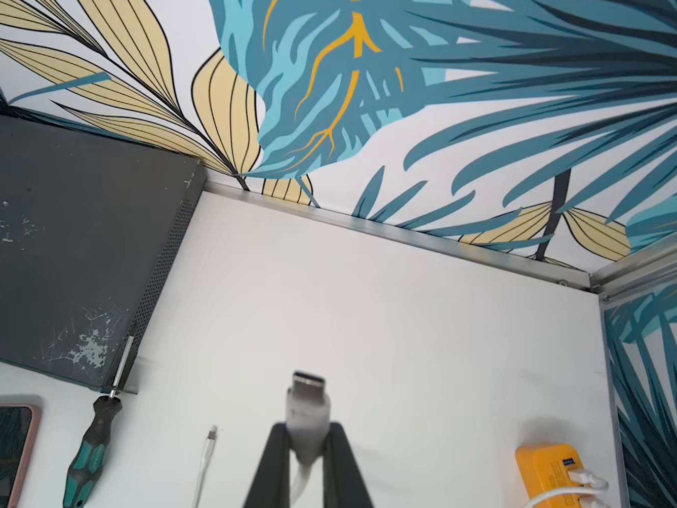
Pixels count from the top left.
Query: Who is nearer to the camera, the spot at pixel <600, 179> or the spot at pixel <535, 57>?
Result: The spot at pixel <600, 179> and the spot at pixel <535, 57> differ in depth, and the closer of them is the spot at pixel <535, 57>.
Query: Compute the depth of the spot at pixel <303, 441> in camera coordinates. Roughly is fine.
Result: The distance between the lens and the spot at pixel <303, 441> is 9 centimeters.
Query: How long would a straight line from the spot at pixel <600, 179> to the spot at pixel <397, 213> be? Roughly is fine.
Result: A straight line from the spot at pixel <600, 179> to the spot at pixel <397, 213> would be 22 centimeters long.
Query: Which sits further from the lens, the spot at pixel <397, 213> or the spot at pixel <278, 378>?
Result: Depth comparison of the spot at pixel <278, 378> and the spot at pixel <397, 213>: the farther is the spot at pixel <397, 213>.
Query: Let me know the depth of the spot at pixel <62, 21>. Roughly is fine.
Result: Along the camera's viewing axis, the spot at pixel <62, 21> is 32 centimeters out.
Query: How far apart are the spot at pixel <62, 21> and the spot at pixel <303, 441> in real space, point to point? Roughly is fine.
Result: The distance from the spot at pixel <62, 21> to the spot at pixel <303, 441> is 45 centimeters.
